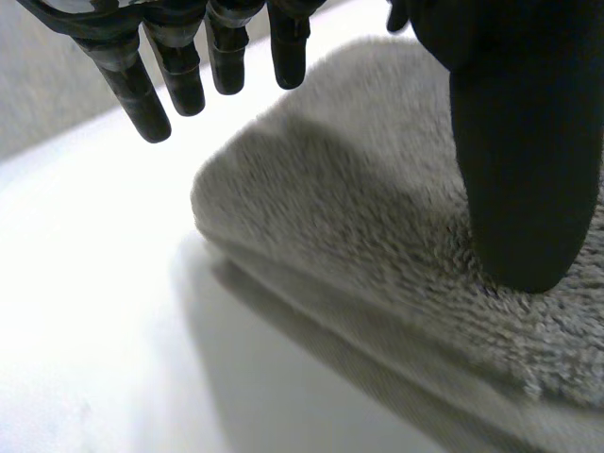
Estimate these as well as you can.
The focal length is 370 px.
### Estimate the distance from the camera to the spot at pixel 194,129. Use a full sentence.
The spot at pixel 194,129 sits 43.8cm from the camera.

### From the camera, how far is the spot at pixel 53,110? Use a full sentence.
The spot at pixel 53,110 appears at a camera distance of 58.0cm.

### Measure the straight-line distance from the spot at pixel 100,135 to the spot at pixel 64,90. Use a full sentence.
Measured point to point, the spot at pixel 100,135 and the spot at pixel 64,90 are 13.2cm apart.

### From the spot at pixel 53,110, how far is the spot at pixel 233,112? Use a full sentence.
A straight line from the spot at pixel 53,110 to the spot at pixel 233,112 would be 34.6cm long.

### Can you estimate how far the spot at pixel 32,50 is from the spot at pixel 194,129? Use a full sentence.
The Euclidean distance from the spot at pixel 194,129 to the spot at pixel 32,50 measures 31.7cm.

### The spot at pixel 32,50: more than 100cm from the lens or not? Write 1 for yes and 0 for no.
0

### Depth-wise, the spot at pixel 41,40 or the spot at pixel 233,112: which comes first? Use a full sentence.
When the spot at pixel 41,40 and the spot at pixel 233,112 are compared by distance to the camera, the closer is the spot at pixel 233,112.

